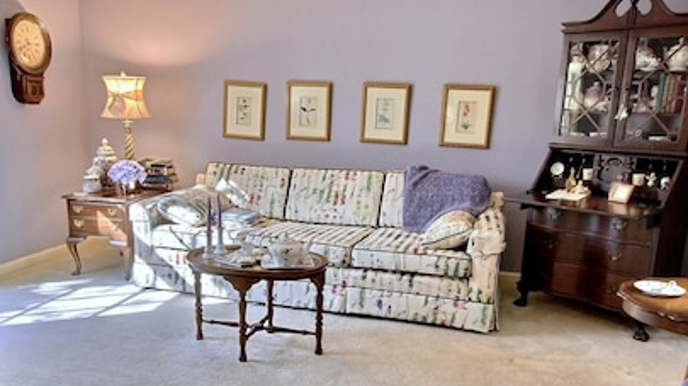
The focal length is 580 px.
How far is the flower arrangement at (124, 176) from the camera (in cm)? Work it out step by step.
Endpoints: (107, 174), (147, 174)
Real span ≈ 29.6 cm
Span in the image = 147 - 107 = 40 px
Depth = focal length × real span / span in the image = 580 × 29.6 / 40 = 429.2 cm
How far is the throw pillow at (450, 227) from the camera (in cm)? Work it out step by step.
Endpoints: (418, 236), (468, 236)
Real span ≈ 29.7 cm
Span in the image = 468 - 418 = 50 px
Depth = focal length × real span / span in the image = 580 × 29.7 / 50 = 344.5 cm
